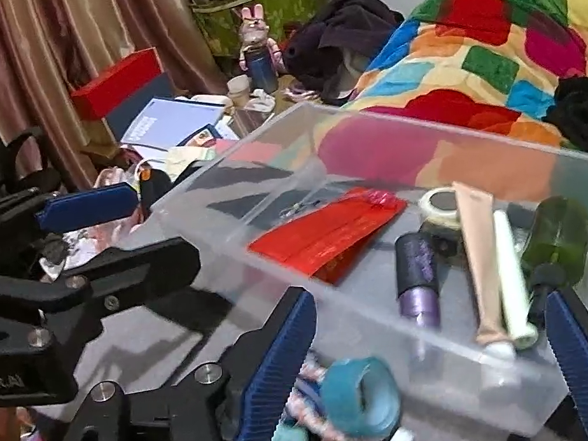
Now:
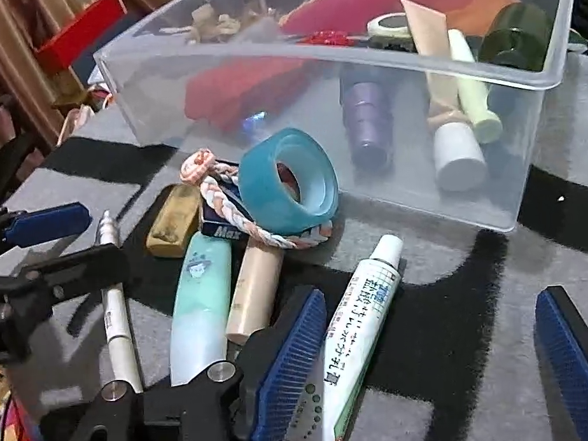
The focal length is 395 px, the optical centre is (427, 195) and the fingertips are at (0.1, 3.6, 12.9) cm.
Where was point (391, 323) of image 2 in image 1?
out of view
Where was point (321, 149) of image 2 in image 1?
[388, 370]
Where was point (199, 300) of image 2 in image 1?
out of view
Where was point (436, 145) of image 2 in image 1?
[482, 363]
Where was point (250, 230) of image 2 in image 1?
[331, 435]
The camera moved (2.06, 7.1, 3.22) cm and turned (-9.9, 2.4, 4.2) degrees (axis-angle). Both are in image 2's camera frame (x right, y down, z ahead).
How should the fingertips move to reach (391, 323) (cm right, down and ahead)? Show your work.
Match in image 1: out of view, so can't triangulate
Depth by eye ≈ 13.0 cm
Right of the camera ≈ -1.2 cm
Down from the camera ≈ 4.4 cm
Offset = (right, down, depth) − fingertips = (-1.2, 4.4, 13.0) − (0.1, 3.6, 12.9) = (-1.3, 0.8, 0.1) cm
Between the fingers? yes
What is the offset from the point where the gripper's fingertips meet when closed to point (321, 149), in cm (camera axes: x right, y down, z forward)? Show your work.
Match in image 1: (388, 370)
Lens distortion: too large to triangulate
Depth by eye ≈ 15.5 cm
Right of the camera ≈ -4.3 cm
Down from the camera ≈ -1.9 cm
Offset = (right, down, depth) − fingertips = (-4.3, -1.9, 15.5) − (0.1, 3.6, 12.9) = (-4.4, -5.5, 2.6) cm
Between the fingers? no
